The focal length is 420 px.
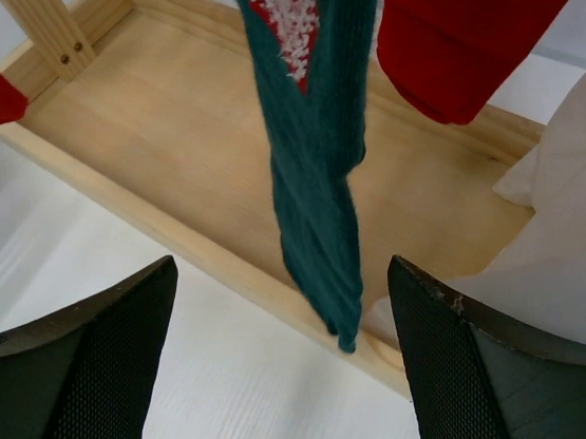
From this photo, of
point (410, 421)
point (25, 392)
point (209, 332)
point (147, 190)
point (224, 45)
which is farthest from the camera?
point (224, 45)

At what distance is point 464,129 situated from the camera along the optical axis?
0.365m

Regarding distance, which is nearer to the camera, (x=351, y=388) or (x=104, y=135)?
(x=351, y=388)

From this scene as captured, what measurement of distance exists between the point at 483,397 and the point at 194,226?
0.315m

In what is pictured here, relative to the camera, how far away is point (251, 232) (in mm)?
363

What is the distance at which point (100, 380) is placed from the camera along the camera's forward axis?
0.091m

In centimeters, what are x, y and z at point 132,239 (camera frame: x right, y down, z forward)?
(-14.5, 1.8, 37.3)

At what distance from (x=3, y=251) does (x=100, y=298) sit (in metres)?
0.351

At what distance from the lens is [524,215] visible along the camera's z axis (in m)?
0.349

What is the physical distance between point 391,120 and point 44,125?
1.187ft

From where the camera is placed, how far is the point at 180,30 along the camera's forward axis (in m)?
0.479

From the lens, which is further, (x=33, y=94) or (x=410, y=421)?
(x=33, y=94)

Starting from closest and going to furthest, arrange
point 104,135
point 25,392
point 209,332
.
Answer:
point 25,392 < point 209,332 < point 104,135

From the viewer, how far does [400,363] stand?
0.263 metres

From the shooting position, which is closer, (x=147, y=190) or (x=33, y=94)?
(x=147, y=190)

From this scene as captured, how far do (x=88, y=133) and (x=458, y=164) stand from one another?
1.212 feet

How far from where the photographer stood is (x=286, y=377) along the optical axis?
31.4 cm

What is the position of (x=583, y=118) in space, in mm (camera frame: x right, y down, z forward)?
(171, -59, 240)

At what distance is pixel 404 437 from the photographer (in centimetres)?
29.1

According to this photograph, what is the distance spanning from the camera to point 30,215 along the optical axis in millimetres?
392

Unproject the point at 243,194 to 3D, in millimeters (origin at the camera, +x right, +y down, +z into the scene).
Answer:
(-46, -23, 380)

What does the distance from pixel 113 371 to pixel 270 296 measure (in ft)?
0.640

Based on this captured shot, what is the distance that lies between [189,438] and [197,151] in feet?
0.816
